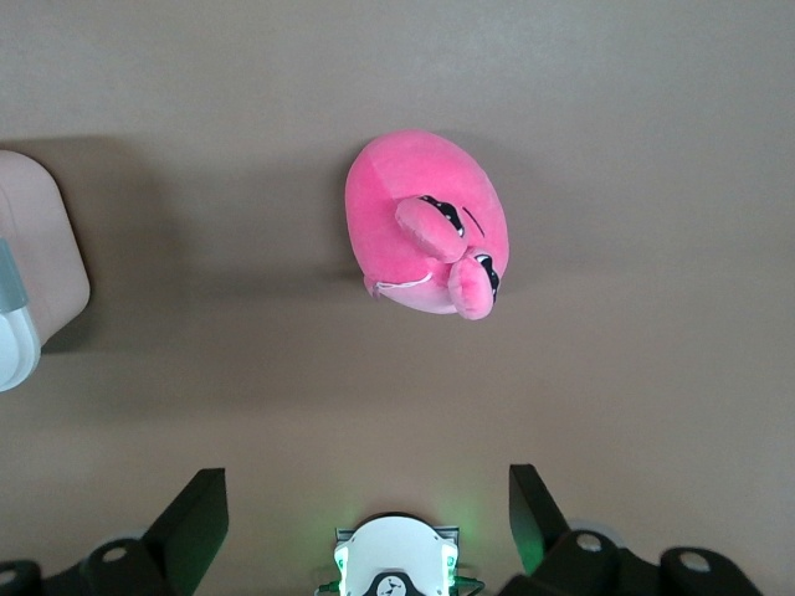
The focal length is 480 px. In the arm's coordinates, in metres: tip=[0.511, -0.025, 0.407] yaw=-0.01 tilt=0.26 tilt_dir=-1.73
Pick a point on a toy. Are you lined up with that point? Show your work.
Toy: at (430, 222)
Where the gripper would land: (396, 255)
Gap right in the image ≈ 0.027 m
Gap up in the image ≈ 0.040 m
Image right, in the arm's axes = (cos(yaw), sin(yaw)) = (cos(-0.01), sin(-0.01)) = (1.000, -0.010)
Image up, in the arm's axes = (-sin(yaw), cos(yaw)) = (0.010, 1.000)
Move = gap right × image right + gap up × image up = 0.027 × (1.000, -0.010) + 0.040 × (0.010, 1.000) = (0.027, 0.040) m
New position = tip + move = (0.511, -0.025) + (0.027, 0.040) = (0.538, 0.015) m
Distance to move = √(0.027² + 0.040²) = 0.048 m
Lined up (within 0.02 m)? 0.048 ≥ 0.02, so no
